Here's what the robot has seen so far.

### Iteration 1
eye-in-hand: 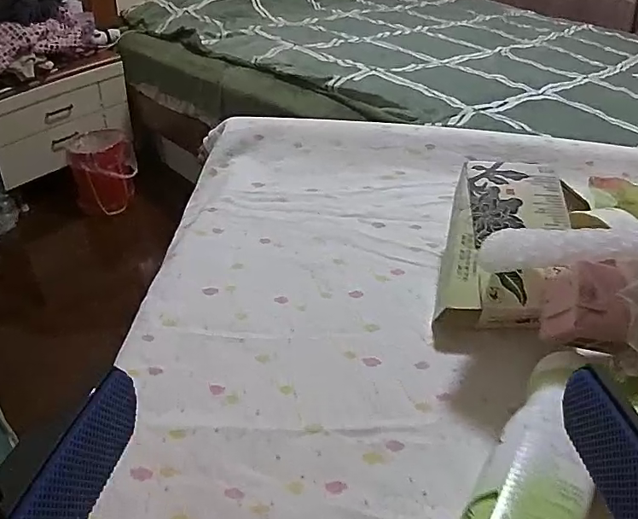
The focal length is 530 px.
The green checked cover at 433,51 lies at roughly 1.54m from the camera.
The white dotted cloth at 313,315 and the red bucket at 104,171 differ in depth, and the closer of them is the white dotted cloth.
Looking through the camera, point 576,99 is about 1.20m away.

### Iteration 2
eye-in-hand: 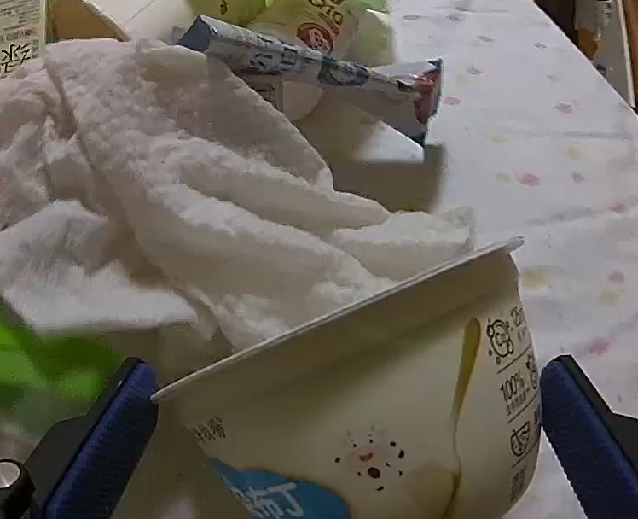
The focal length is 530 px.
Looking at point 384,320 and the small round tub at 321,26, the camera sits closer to point 384,320.
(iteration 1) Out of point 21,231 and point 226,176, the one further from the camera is point 21,231.
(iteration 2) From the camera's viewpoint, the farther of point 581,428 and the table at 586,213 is the table at 586,213.
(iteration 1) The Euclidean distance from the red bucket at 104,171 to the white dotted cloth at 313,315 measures 1.64m.
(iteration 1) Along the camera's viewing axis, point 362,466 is 0.25m out.
